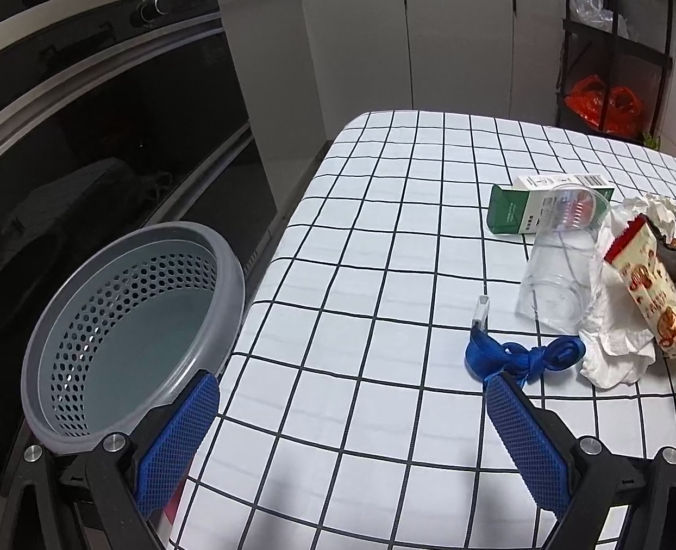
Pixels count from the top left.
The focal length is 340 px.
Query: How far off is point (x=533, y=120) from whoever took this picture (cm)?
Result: 96.0 cm.
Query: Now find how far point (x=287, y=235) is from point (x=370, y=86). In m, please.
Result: 1.012 m.
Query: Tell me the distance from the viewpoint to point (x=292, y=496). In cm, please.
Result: 15.5 cm.
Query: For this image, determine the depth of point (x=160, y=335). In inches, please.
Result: 15.5 in.
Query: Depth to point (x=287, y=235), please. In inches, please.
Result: 12.3 in.
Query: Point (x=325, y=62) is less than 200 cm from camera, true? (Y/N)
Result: Y.
